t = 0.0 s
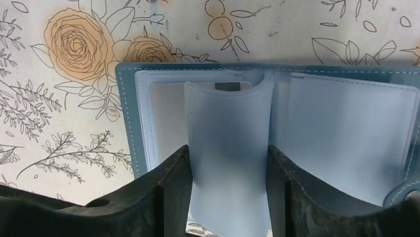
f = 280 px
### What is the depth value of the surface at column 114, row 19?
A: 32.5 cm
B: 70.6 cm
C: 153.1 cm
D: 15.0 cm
D

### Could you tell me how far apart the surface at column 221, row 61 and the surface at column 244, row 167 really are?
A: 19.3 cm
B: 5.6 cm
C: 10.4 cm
B

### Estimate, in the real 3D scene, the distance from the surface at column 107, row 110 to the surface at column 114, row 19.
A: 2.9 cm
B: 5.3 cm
B

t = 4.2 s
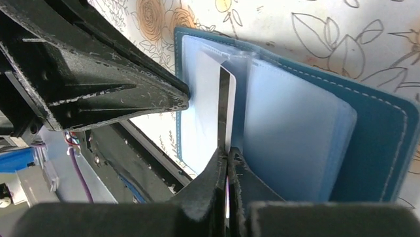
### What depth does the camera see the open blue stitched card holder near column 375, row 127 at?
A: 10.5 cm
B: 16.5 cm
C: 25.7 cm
A

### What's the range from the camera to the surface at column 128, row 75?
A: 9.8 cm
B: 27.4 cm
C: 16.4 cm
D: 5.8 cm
C

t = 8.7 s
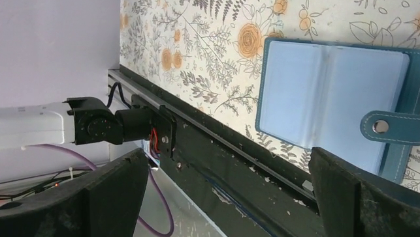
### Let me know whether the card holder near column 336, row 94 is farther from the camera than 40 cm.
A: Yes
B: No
B

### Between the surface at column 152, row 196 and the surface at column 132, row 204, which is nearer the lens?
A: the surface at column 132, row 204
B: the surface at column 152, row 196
A

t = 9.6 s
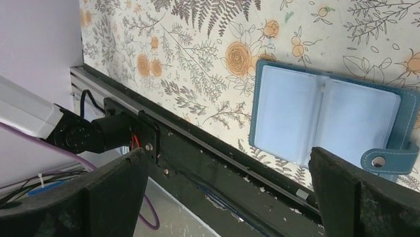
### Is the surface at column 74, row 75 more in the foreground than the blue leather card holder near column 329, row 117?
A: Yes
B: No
B

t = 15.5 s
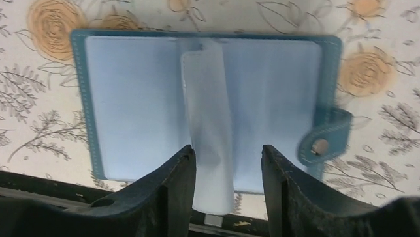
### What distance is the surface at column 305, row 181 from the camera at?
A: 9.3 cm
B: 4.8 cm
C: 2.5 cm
A

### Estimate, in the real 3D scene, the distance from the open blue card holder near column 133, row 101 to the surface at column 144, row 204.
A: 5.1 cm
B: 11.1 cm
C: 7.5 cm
B

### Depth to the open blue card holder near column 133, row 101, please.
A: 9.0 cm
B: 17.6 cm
B

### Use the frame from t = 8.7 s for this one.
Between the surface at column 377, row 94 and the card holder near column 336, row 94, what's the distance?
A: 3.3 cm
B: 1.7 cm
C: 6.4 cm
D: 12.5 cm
A

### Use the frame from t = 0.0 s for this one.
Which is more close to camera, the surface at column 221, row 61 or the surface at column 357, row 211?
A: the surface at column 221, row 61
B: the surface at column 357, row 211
B

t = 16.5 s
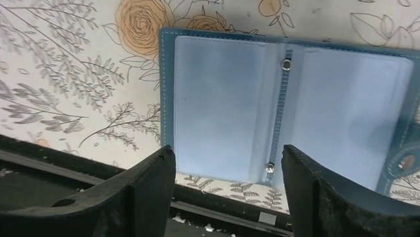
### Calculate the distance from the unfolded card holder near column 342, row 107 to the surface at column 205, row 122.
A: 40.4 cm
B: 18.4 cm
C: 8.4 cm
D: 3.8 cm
C

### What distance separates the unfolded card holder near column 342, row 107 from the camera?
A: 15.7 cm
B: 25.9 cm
A

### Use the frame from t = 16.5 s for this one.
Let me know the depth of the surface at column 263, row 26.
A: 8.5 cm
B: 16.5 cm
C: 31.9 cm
B

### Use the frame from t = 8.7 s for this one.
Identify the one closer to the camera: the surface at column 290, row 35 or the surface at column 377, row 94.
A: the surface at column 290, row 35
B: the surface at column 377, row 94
B

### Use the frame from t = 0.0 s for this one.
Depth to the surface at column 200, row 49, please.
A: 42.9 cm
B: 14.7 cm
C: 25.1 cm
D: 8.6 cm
B

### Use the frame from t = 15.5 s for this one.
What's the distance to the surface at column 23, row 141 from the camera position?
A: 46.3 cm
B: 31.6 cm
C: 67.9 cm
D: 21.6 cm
D

